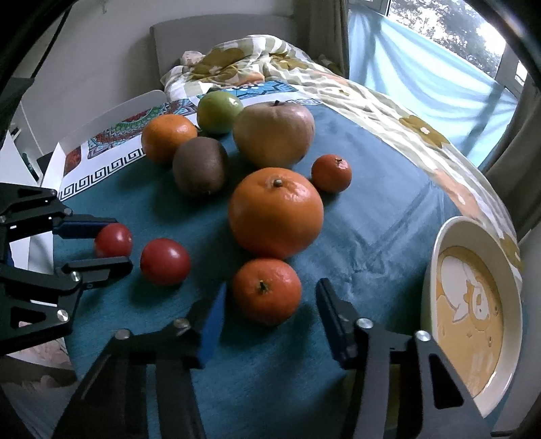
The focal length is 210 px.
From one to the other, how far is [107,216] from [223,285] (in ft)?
0.46

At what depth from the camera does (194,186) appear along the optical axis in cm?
14.4

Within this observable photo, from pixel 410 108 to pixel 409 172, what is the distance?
1.34m

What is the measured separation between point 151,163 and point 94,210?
8.1cm

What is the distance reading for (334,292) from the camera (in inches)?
3.87

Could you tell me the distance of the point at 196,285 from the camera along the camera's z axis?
126 mm

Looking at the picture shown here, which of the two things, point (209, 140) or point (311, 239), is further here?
point (209, 140)

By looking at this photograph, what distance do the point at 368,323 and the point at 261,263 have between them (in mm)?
62

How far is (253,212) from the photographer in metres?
0.11

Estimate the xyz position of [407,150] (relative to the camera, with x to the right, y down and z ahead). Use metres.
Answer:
(0.496, -0.292, 0.590)

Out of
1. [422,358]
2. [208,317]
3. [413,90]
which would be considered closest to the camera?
[422,358]

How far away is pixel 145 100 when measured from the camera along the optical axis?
0.759 ft

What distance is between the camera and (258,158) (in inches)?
6.45

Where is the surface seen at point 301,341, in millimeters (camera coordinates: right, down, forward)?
(19, 67, 112)

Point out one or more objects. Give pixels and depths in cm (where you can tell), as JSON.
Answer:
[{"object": "bowl", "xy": [440, 257]}, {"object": "small mandarin", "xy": [266, 291], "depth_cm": 9.9}]

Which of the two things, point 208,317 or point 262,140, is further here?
point 262,140

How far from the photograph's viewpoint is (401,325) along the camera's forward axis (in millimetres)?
117

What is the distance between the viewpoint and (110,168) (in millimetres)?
185
